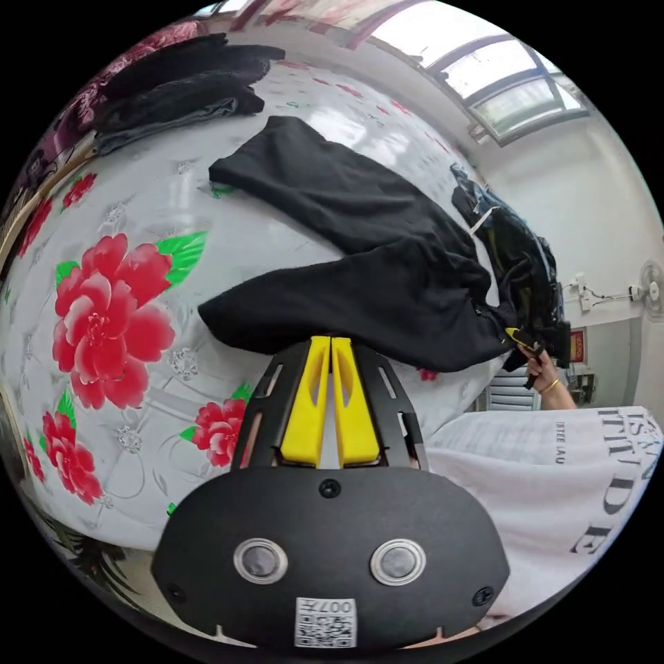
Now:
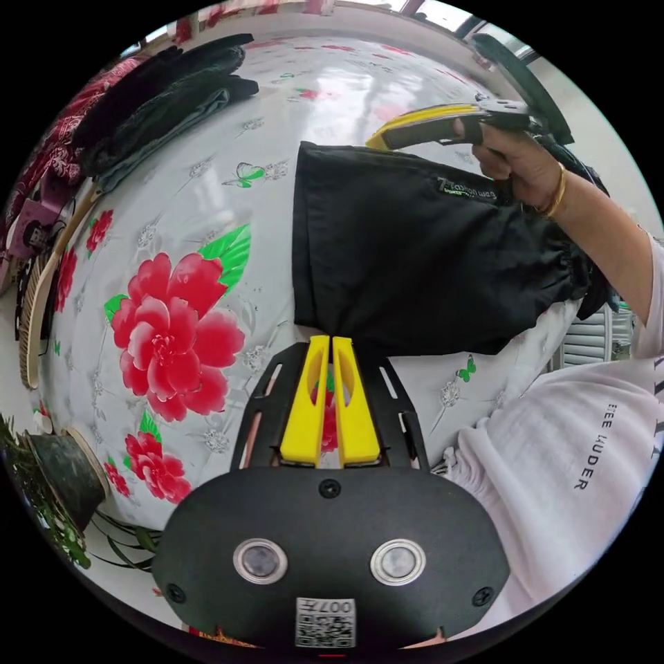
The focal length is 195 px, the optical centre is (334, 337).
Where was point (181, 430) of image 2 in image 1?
[96, 419]
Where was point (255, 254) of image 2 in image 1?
[205, 260]
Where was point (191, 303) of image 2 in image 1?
[134, 290]
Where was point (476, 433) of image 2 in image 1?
hidden
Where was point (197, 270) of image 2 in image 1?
[148, 260]
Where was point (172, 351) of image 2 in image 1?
[104, 333]
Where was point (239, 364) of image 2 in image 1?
[164, 362]
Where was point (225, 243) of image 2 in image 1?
[181, 243]
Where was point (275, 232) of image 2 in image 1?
[227, 245]
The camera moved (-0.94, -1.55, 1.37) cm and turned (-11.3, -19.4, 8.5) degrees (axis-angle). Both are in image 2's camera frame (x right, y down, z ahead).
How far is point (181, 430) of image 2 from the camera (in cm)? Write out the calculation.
In image 1: (96, 419)
Lens distortion: too large to triangulate
Depth by eye ~ 16.1 cm
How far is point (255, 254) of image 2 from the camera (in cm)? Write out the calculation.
In image 1: (205, 260)
Lens distortion: too large to triangulate
Depth by eye ~ 16.9 cm
